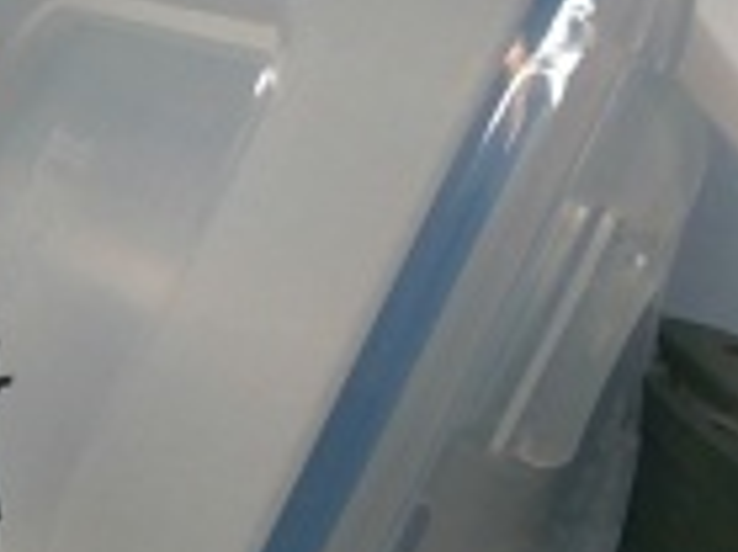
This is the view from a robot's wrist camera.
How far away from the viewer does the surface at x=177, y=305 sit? approximately 3.9 in
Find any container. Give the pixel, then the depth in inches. x=225, y=177, 4.0 in
